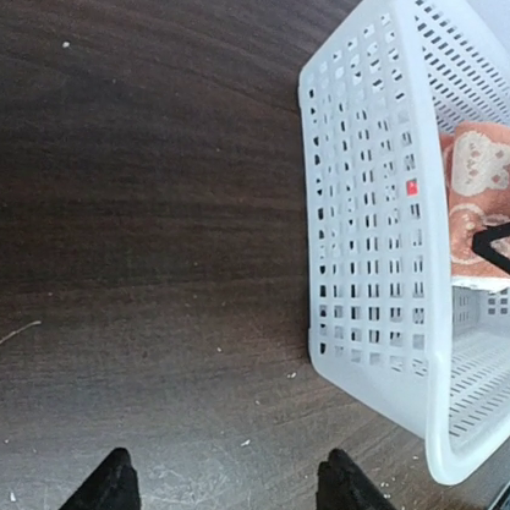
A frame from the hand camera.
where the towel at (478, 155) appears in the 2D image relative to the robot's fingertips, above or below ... above
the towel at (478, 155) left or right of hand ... right
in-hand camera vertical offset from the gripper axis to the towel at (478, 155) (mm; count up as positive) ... +45
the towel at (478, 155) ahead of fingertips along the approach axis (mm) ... 224
